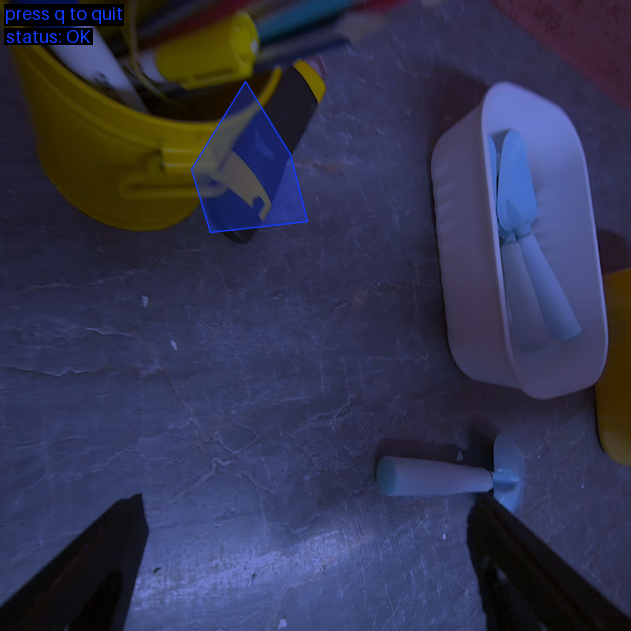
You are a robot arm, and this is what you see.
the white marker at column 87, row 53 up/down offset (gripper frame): Up by 10.6cm.
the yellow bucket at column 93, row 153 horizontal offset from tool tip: Left by 7.9cm.
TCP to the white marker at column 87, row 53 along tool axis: 7.1cm.
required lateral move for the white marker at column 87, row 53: Left.
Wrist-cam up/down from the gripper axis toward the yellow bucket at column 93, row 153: Up.
